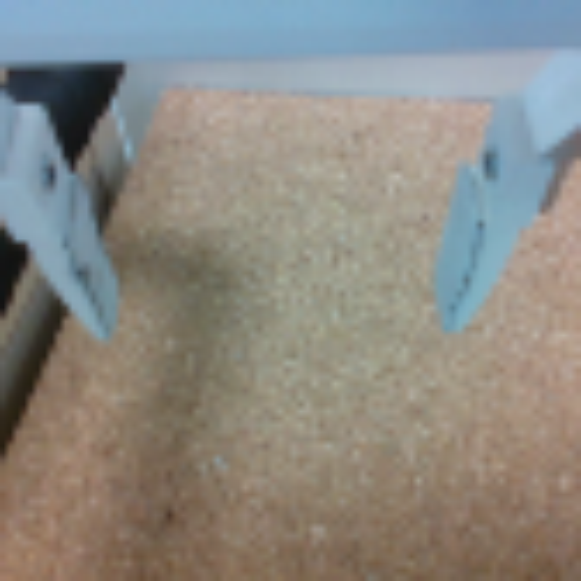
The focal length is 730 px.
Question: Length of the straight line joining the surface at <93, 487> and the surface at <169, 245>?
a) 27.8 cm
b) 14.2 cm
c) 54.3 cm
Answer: b)

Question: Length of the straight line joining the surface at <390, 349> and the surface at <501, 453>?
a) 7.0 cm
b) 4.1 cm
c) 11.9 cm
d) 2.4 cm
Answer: a)

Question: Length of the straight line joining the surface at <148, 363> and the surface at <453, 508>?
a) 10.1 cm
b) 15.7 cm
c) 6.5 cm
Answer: b)

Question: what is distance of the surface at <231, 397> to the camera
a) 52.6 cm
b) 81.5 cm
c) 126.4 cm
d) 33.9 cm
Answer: d)

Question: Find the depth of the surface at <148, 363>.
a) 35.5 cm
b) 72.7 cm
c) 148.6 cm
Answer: a)

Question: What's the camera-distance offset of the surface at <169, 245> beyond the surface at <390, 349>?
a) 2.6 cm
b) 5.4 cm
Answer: b)

